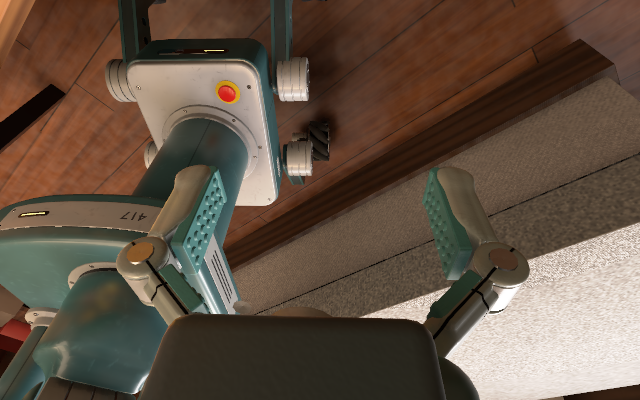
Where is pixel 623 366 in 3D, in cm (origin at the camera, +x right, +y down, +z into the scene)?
(92.8, 50.9, 105.0)

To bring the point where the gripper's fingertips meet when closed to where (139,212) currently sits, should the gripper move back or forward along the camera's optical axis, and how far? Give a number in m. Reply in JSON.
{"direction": "forward", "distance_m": 0.301}

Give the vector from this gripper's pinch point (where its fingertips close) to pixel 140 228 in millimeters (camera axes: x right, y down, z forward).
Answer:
(-213, 40, 285)

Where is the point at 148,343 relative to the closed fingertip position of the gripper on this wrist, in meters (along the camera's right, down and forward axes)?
(-0.199, 0.172, 0.276)

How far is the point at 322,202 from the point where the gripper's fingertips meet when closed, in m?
1.221

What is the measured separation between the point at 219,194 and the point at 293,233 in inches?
48.97

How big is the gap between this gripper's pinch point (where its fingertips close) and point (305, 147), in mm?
747

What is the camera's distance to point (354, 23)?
3.259 ft

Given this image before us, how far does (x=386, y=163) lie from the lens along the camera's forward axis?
1210mm

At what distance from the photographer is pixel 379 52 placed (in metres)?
1.048

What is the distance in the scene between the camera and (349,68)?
108.7cm

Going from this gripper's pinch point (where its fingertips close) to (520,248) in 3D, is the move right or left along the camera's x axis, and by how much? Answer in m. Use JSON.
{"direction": "right", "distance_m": 0.421}

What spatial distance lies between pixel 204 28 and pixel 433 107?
76.9 centimetres

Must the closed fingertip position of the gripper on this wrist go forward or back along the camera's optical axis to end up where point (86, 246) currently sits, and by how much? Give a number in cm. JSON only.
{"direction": "forward", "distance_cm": 27.5}

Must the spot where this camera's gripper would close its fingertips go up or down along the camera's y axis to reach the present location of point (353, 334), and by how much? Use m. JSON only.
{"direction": "down", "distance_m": 0.021}

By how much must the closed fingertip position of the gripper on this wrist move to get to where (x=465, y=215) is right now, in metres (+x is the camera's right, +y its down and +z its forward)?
(0.039, 0.011, -0.024)

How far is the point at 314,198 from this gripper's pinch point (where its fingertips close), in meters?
1.279

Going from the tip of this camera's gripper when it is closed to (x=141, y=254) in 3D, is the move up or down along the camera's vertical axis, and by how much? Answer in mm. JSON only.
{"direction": "down", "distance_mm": 20}

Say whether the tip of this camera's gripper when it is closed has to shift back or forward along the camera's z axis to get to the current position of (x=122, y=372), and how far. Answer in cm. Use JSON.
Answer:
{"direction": "forward", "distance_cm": 26.0}

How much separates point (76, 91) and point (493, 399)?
6.205 ft
